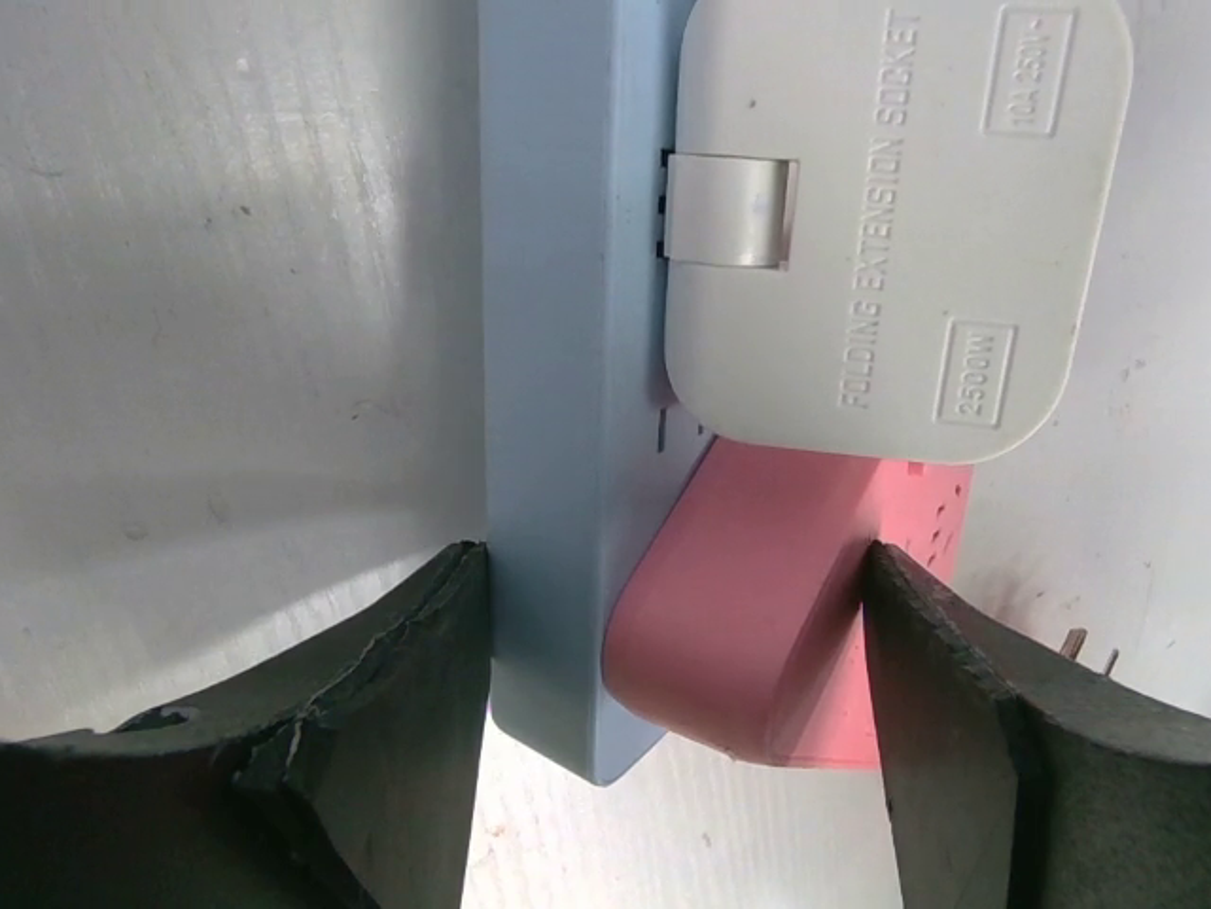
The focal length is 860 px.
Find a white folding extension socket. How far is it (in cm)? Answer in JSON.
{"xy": [901, 124], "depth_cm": 10.6}
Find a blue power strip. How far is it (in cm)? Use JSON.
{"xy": [595, 444], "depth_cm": 13.1}
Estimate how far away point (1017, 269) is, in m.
0.106
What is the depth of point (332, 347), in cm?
14.5
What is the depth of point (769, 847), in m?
0.250
